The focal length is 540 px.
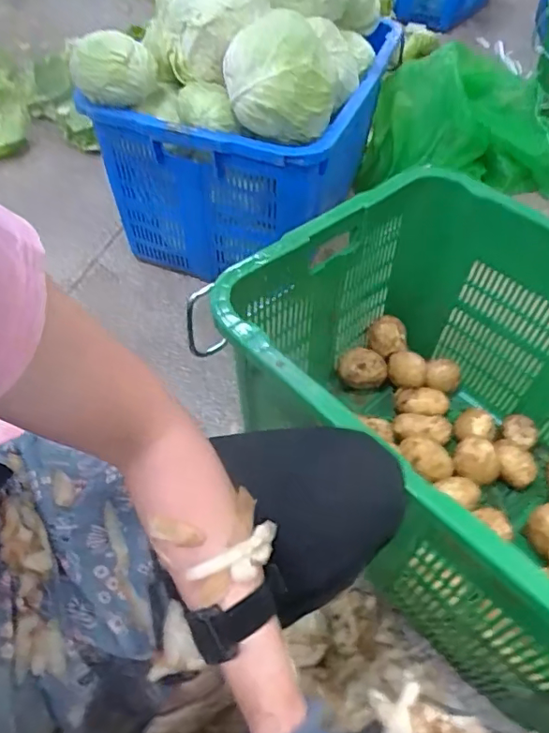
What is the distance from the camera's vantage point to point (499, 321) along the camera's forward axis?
90.0 centimetres

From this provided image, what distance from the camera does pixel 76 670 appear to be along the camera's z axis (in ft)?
1.346

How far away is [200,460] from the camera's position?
14.21 inches

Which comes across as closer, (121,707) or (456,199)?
(121,707)

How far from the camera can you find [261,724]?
1.080 ft

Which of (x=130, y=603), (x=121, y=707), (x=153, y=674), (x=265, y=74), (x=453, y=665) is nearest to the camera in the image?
(x=153, y=674)

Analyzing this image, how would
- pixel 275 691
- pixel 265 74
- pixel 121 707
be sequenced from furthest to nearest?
pixel 265 74 > pixel 121 707 > pixel 275 691

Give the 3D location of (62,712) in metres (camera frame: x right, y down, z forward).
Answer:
(-0.168, 0.274, 0.424)

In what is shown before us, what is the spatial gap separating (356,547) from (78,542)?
0.697 ft

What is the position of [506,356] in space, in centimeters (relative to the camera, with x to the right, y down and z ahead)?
(39.8, -1.7, 92.0)

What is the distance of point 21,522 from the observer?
0.430 metres

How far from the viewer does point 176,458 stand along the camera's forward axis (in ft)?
1.142

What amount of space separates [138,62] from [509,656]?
985mm

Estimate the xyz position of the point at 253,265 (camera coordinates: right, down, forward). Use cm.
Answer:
(-2.7, -12.7, 67.8)

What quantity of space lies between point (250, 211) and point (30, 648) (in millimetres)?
795

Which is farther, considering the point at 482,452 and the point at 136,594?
the point at 482,452

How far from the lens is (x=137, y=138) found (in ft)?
3.117

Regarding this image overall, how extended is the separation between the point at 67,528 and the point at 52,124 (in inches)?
58.46

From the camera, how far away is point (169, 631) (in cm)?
37.3

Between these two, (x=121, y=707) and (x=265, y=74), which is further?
(x=265, y=74)

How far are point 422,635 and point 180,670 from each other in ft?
1.517

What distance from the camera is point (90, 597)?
0.404m

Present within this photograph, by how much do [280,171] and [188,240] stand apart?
277 millimetres
